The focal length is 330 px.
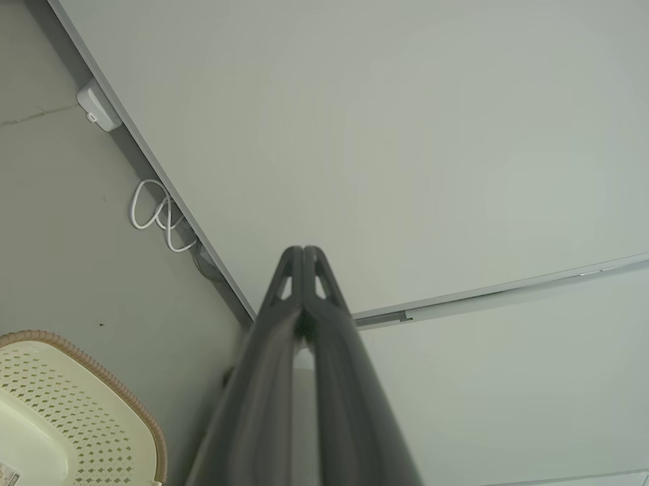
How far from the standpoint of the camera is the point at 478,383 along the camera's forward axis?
1.063 metres

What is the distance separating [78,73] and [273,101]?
1.398 ft

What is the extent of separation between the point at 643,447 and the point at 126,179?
1925 millimetres

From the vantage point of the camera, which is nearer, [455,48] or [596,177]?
[455,48]

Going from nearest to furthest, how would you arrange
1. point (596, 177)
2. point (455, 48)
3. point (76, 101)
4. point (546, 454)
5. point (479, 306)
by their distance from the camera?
1. point (455, 48)
2. point (76, 101)
3. point (596, 177)
4. point (479, 306)
5. point (546, 454)

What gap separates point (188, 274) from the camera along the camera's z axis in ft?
2.754

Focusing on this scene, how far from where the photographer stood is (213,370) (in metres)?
0.836

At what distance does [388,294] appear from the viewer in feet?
2.936

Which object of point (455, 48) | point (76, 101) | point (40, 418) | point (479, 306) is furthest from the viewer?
point (479, 306)

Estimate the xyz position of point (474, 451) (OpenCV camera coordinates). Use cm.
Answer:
(57.5, 80.3, 129.1)

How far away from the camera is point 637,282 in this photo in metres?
0.806

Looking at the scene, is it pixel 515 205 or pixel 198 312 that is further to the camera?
pixel 198 312

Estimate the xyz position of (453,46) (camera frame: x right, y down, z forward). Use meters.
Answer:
(0.223, -0.343, 0.563)

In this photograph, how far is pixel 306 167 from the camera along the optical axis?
70.3 cm

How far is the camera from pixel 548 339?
934mm

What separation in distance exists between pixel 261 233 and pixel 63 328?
42.9 cm

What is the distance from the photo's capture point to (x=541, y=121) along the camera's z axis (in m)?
0.626

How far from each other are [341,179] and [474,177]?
0.280 meters

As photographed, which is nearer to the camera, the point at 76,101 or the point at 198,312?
the point at 76,101

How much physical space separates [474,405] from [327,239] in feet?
2.655

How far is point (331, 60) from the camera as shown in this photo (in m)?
0.584

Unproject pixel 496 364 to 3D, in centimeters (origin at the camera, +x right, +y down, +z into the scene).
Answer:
(51.3, 36.2, 100.7)

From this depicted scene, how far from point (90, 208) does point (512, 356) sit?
1.135m
